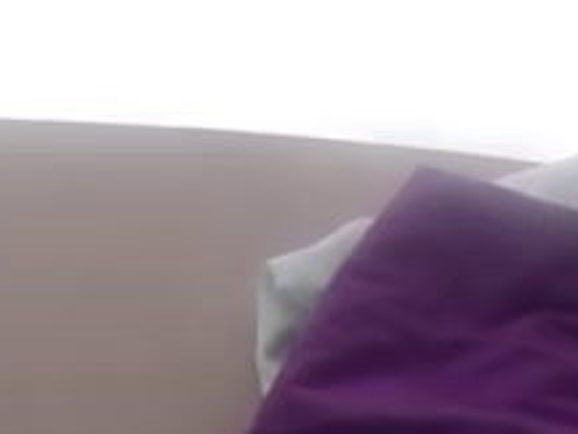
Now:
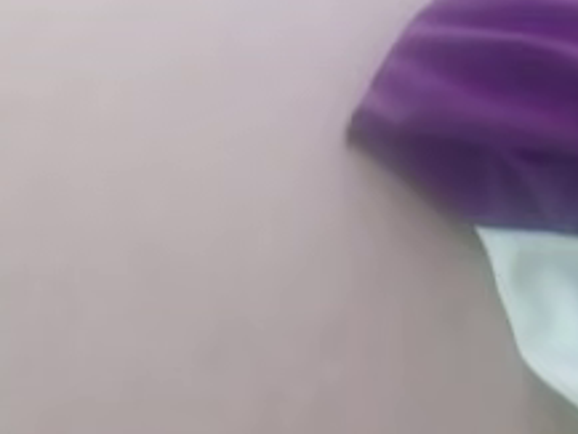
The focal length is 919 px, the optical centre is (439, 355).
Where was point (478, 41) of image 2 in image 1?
out of view
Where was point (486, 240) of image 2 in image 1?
out of view
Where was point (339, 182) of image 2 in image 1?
out of view
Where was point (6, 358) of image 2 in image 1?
out of view
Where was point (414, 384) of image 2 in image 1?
out of view
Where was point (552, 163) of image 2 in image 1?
out of view
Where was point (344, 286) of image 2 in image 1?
out of view
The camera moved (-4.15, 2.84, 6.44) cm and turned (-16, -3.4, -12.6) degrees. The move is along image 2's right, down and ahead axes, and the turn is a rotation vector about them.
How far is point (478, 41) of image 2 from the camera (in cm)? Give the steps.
Match in image 1: out of view, so can't triangulate
Depth by eye ≈ 25.1 cm
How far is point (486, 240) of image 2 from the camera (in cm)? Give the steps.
Match in image 1: out of view, so can't triangulate
Depth by eye ≈ 27.0 cm
